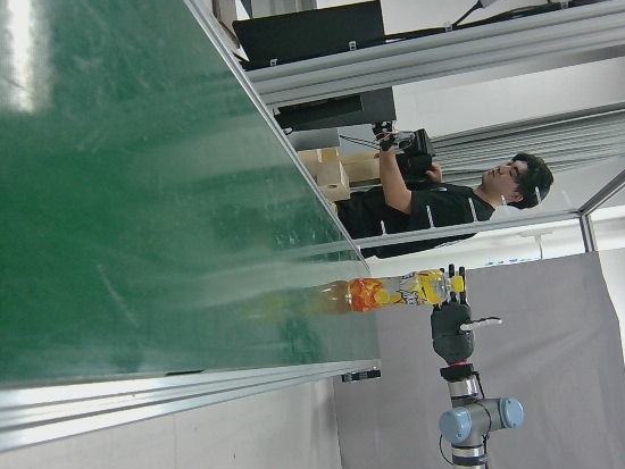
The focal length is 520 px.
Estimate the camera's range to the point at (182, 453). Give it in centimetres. approximately 69.3 centimetres
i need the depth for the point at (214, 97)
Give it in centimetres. approximately 38.5 centimetres
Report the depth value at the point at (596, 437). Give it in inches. approximately 61.3 inches
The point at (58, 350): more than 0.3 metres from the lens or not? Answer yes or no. no
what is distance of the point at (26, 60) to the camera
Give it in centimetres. approximately 19.0 centimetres
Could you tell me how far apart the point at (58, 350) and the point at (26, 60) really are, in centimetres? approximately 10.3 centimetres
